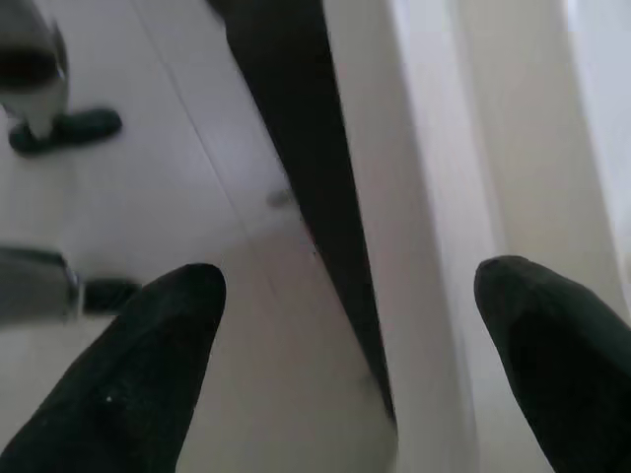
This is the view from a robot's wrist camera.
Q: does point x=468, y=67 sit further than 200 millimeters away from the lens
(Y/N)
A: N.
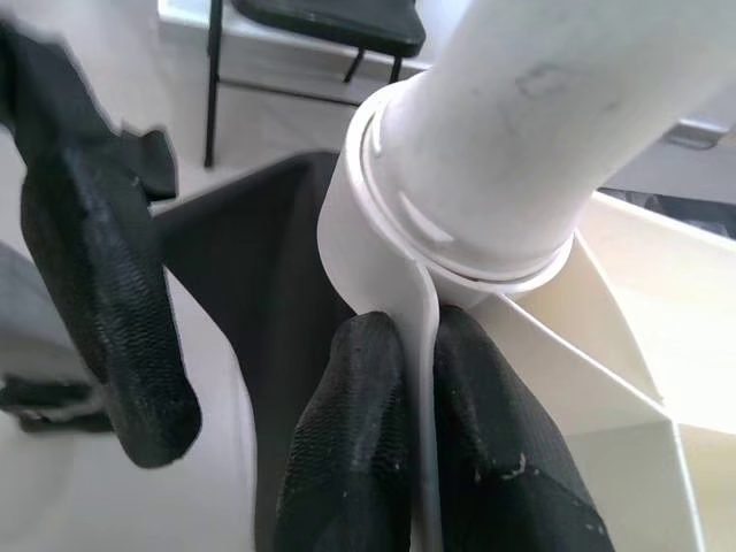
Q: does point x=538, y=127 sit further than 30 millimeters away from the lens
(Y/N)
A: Y.
